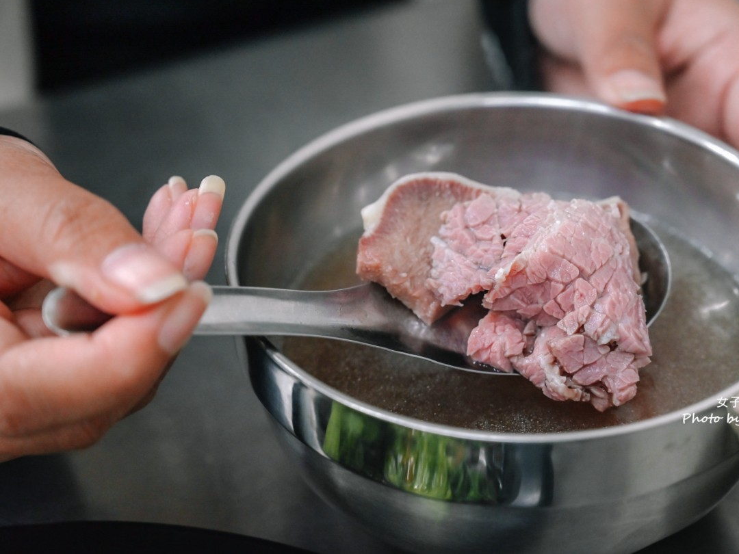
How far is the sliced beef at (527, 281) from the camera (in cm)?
41.7
